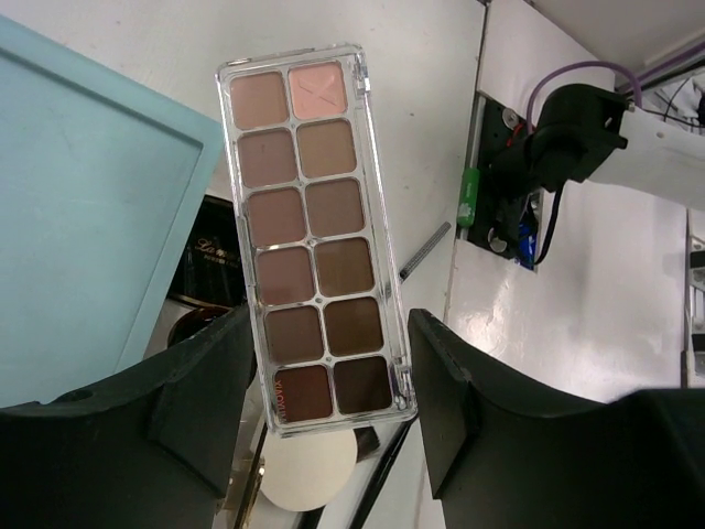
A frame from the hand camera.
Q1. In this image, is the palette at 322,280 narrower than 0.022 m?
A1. no

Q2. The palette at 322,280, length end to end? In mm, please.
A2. about 129 mm

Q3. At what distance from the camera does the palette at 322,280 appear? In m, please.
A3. about 0.146 m

